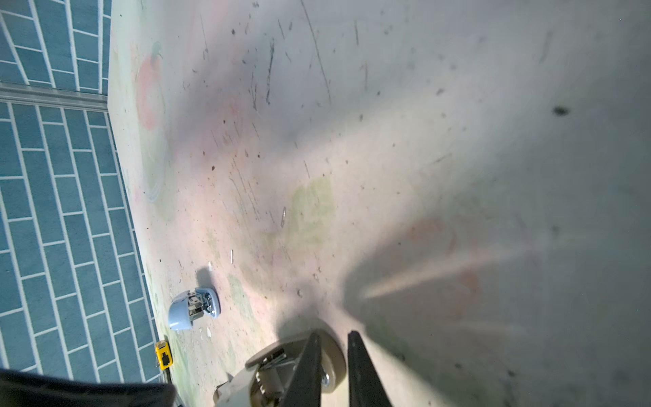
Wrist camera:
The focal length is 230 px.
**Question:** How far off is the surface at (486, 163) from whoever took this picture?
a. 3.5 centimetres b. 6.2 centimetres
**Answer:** b

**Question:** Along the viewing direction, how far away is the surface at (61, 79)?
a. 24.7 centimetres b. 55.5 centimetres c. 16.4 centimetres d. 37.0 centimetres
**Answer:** b

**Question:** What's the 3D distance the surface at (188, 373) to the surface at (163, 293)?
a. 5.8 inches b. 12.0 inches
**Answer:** a

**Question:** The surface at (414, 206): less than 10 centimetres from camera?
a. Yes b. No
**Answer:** a

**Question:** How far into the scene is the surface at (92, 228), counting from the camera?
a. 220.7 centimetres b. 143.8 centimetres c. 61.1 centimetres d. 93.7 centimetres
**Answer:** c

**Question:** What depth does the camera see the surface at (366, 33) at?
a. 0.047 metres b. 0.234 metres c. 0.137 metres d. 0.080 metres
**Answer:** d

